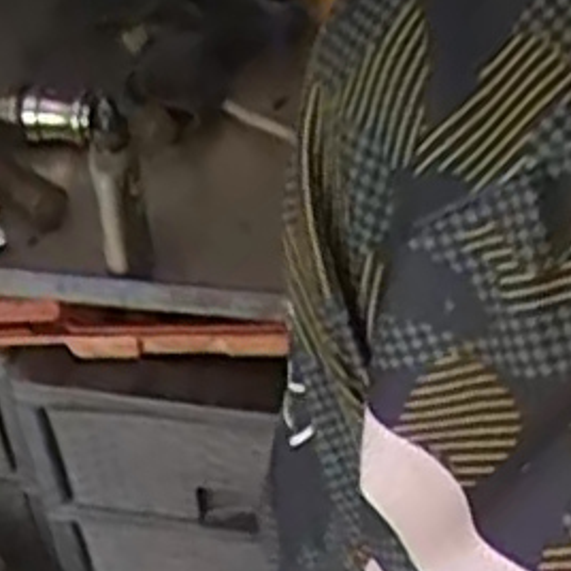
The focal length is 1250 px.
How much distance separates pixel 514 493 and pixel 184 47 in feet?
2.472

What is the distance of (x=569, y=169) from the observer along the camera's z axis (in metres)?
0.244

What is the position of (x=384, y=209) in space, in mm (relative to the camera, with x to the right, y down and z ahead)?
(21, -16, 271)

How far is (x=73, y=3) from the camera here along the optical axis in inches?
40.35

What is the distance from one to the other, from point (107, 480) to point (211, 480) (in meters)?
0.089

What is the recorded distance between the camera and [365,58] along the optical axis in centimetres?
26.8

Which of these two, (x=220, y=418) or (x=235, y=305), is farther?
(x=220, y=418)

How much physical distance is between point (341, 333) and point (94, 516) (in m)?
0.758

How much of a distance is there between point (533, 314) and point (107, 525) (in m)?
0.813

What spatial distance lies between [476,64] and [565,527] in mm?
91

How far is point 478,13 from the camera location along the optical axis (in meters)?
0.254

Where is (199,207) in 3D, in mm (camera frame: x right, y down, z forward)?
(-64, -57, 920)

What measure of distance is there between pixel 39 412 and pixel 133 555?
182 millimetres

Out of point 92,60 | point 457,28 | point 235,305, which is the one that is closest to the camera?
point 457,28

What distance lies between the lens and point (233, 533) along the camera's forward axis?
99.6 centimetres

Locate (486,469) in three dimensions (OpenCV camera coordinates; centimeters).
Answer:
(4.2, 3.9, 26.5)

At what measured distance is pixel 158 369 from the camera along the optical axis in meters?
0.904

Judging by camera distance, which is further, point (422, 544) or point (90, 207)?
point (90, 207)

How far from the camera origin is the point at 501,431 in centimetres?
26.2

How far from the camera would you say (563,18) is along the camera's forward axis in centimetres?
24.5

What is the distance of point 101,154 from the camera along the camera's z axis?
76.0cm

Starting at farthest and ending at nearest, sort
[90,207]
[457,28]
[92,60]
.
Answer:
[92,60] > [90,207] > [457,28]
